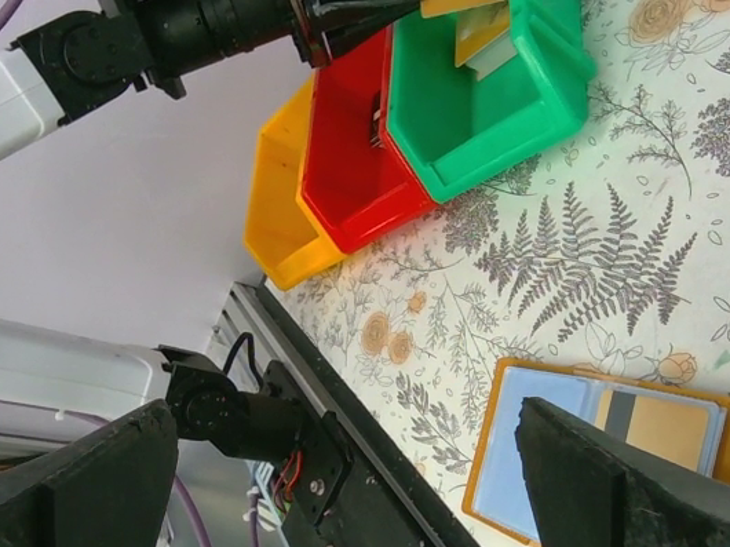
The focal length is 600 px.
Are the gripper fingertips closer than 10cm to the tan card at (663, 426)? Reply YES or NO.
NO

